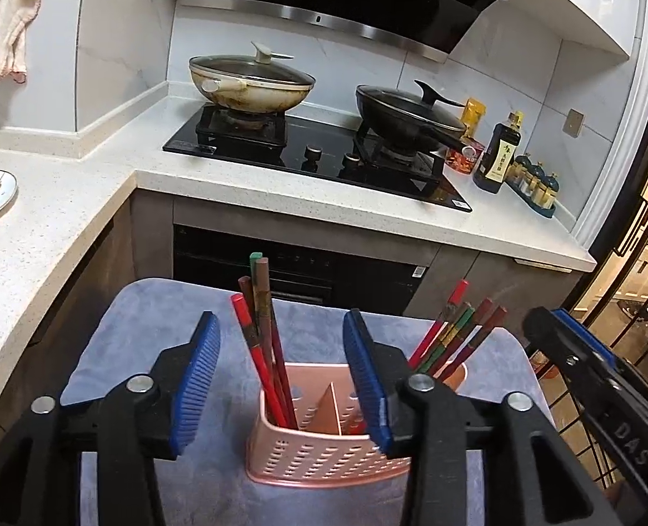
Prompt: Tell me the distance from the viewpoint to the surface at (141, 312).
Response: Around 41.4cm

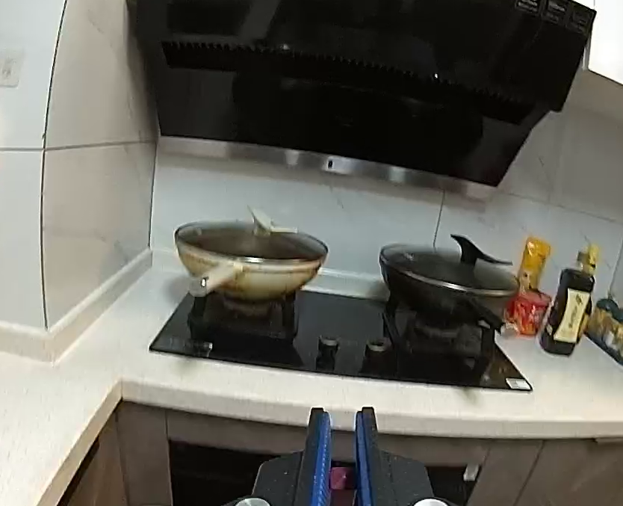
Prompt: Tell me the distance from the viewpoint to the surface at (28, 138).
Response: Around 61.1cm

